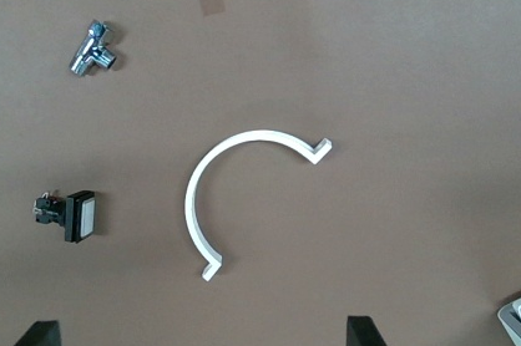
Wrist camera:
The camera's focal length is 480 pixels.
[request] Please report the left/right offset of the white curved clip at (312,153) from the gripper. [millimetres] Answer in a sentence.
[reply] Taken left-right from the claw, the white curved clip at (312,153) is located 86 mm to the right.
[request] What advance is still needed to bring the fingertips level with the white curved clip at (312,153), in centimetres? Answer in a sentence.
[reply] The white curved clip at (312,153) lies ahead of the gripper tips, along the gripper axis, by 33.1 cm.
